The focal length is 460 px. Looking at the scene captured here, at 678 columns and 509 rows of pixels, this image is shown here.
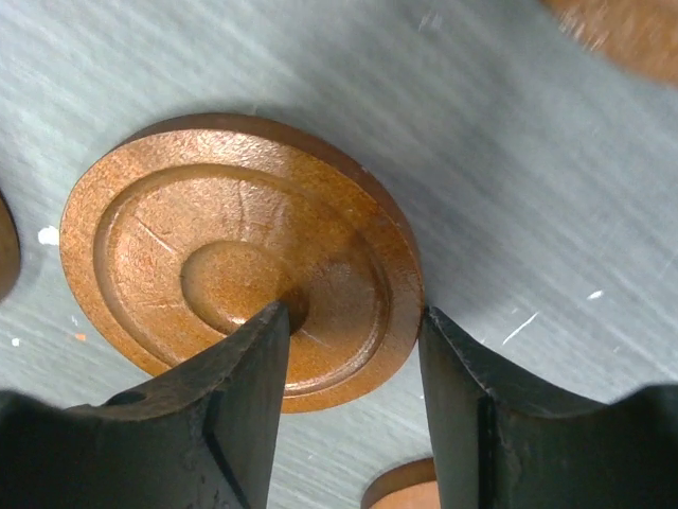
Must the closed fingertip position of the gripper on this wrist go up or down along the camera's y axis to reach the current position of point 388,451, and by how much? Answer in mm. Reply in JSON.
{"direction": "down", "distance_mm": 66}

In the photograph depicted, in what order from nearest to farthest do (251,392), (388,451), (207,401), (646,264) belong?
(207,401)
(251,392)
(646,264)
(388,451)

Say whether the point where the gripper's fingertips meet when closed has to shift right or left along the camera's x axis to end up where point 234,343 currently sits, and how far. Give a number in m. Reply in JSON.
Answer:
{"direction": "left", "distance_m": 0.029}

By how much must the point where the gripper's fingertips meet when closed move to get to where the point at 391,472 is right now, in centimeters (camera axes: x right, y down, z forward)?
(1.9, 8.0, 5.7)

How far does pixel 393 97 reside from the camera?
110 millimetres

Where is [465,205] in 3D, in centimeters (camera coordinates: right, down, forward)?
(3.5, -1.4, 12.5)

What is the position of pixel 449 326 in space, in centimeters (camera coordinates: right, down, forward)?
(2.9, 1.9, 12.0)

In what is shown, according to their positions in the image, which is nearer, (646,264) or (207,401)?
(207,401)

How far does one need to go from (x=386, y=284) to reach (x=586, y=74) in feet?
0.237

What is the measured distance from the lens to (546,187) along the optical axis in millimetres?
119

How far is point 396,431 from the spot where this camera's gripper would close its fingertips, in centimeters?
7.0

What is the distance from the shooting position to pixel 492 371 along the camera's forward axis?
0.088 m

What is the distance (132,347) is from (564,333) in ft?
0.476

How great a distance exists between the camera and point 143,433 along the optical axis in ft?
0.172

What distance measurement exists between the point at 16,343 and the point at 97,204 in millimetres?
96

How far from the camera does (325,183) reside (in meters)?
0.118

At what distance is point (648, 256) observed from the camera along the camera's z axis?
0.127 metres

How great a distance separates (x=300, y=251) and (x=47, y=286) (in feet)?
0.319

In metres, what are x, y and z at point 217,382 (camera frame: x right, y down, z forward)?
(-0.022, 0.024, 0.085)

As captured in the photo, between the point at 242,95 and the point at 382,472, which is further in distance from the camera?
the point at 382,472

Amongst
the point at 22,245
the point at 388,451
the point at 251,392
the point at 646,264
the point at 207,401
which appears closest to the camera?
the point at 207,401

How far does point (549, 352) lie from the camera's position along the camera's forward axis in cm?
15.3

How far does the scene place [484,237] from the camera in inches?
5.11

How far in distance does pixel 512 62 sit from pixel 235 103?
0.067 meters

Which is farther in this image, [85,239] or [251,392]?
[85,239]

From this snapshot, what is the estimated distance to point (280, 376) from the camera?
13.4 cm

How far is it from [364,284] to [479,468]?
6.8cm
